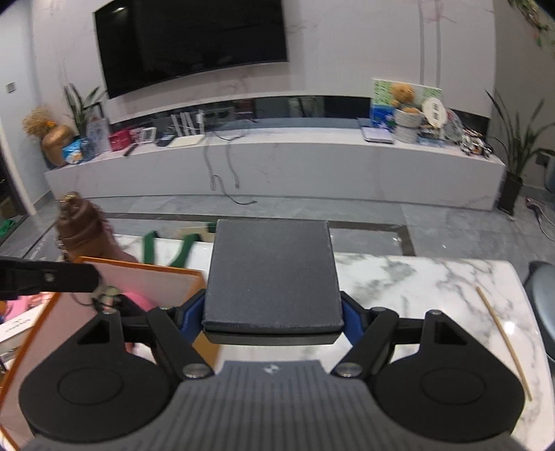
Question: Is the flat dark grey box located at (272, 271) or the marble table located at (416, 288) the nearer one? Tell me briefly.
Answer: The flat dark grey box is closer to the camera.

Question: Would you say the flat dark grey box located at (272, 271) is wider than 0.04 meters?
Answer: yes

